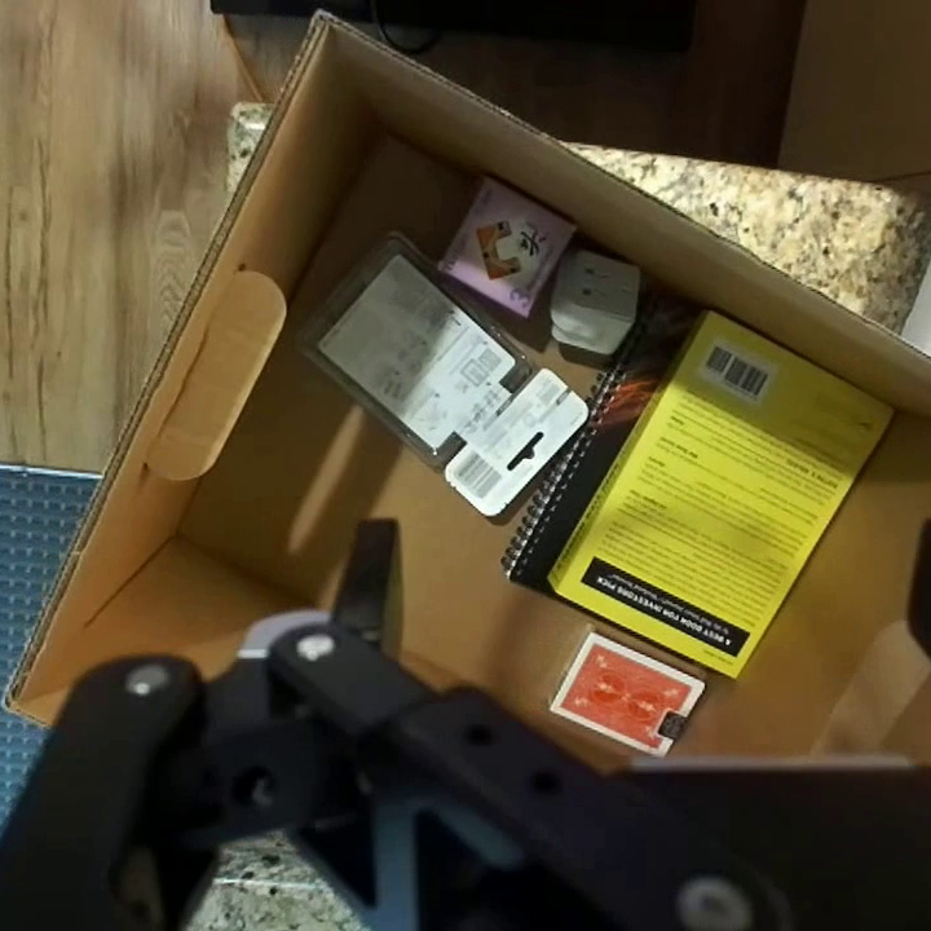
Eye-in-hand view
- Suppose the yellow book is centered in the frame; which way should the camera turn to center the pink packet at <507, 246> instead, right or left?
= left
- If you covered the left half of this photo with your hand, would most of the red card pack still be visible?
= yes
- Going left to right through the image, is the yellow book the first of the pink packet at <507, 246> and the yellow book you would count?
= no
